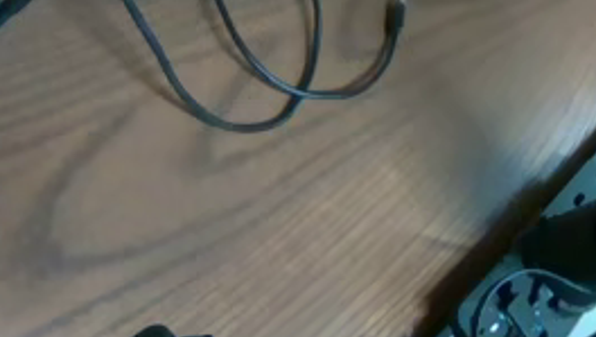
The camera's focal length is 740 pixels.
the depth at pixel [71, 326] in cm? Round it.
37
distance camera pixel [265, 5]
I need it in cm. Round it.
48
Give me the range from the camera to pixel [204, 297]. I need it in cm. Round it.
40
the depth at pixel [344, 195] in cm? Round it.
46
